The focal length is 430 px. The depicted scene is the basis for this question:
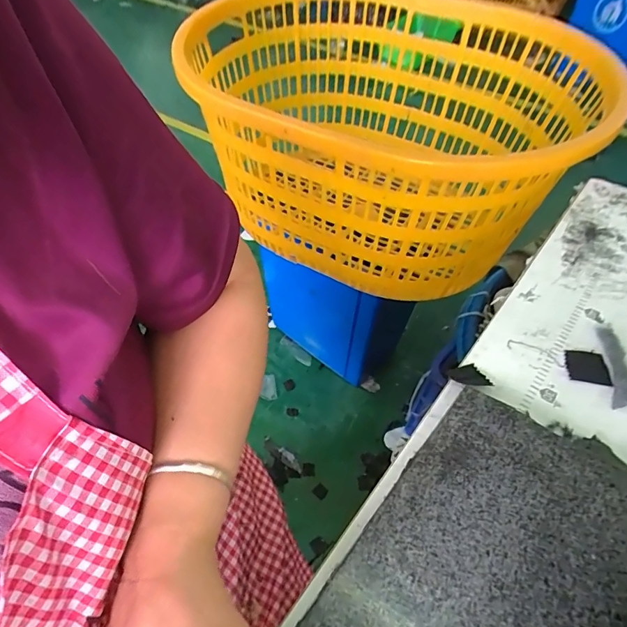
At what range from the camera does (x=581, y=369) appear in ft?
1.15

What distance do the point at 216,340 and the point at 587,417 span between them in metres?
0.28

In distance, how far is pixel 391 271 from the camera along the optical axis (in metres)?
0.68

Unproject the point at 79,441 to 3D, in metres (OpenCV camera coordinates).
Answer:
(-0.098, 0.054, 0.170)

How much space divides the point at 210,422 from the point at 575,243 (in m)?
0.40

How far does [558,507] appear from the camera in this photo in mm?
264

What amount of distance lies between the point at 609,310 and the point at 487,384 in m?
0.15

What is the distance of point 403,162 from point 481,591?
0.40 metres

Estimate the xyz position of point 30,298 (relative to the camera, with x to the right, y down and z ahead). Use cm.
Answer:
(-10.9, -0.6, 15.9)

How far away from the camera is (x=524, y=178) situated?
48.9 centimetres

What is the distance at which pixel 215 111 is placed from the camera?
58.8 centimetres

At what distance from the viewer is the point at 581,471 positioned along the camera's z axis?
0.28 meters

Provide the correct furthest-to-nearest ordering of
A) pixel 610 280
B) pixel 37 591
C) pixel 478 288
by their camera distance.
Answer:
pixel 478 288 → pixel 610 280 → pixel 37 591

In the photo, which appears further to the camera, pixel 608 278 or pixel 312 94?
pixel 312 94

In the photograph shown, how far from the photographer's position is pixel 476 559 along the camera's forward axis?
0.803 ft

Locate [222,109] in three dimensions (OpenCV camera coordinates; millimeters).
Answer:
(-119, -261, 570)

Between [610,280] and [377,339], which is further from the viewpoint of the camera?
[377,339]

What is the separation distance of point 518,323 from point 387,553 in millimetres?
229

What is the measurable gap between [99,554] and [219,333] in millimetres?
139

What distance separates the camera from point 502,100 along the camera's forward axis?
2.708 ft

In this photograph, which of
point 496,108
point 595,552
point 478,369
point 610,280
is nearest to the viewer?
point 595,552

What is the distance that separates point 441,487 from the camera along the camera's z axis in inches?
10.65
